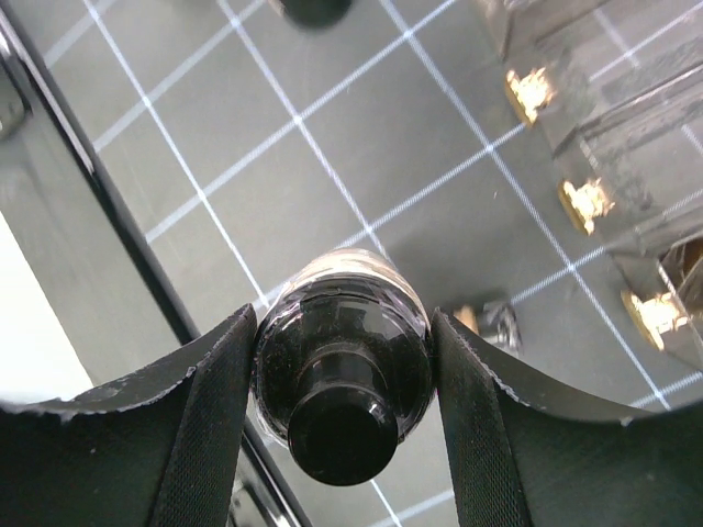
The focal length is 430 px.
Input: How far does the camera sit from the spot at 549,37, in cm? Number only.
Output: 30.2
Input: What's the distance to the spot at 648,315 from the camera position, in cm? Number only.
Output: 25.6
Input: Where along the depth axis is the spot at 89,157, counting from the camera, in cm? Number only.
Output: 41.2
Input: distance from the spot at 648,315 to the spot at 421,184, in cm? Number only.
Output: 17.2
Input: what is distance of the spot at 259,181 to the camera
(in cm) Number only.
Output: 36.5
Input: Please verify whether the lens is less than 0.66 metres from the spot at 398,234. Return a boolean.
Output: True
